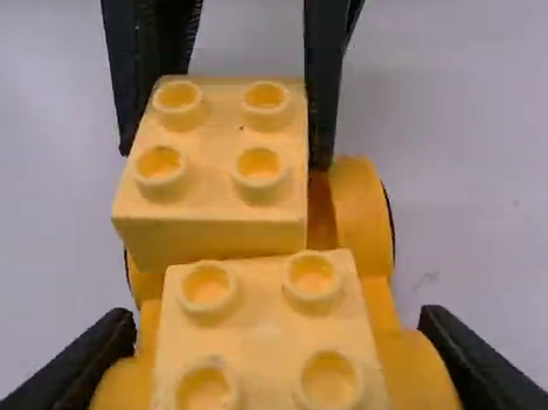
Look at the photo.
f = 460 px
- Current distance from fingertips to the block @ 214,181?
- About 3.9 centimeters straight-line.
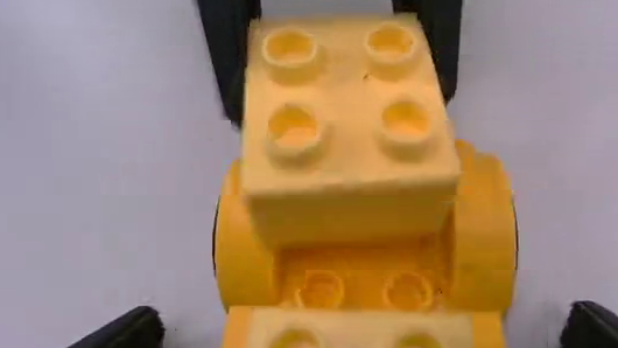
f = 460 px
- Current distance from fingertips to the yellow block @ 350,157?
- About 4.6 centimeters straight-line.
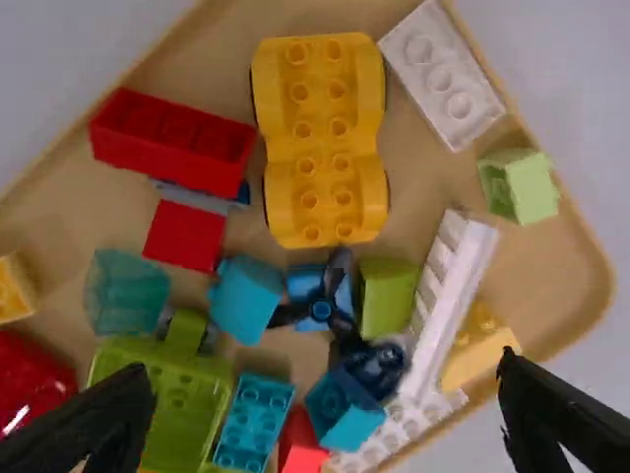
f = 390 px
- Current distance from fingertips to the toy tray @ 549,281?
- About 18.9 centimeters straight-line.
